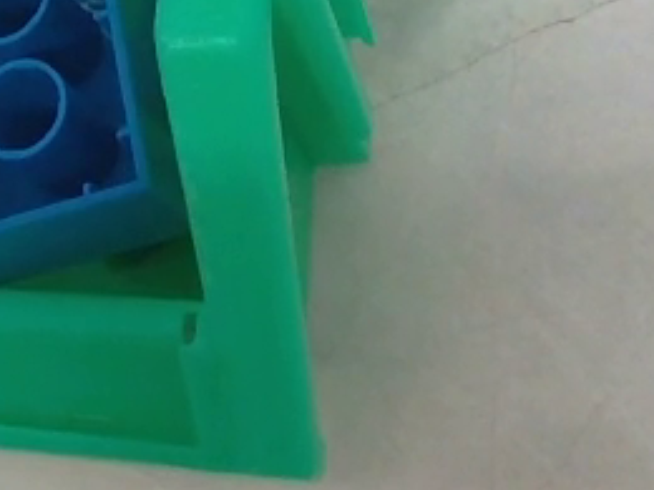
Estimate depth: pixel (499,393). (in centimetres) 15.6 cm
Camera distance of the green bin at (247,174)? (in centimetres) 10.1 cm
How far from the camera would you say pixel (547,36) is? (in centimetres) 16.8 cm
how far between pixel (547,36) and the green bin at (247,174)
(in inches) 3.4 in
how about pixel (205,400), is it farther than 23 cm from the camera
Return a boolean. False
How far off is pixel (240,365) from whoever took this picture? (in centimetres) 11.7 cm
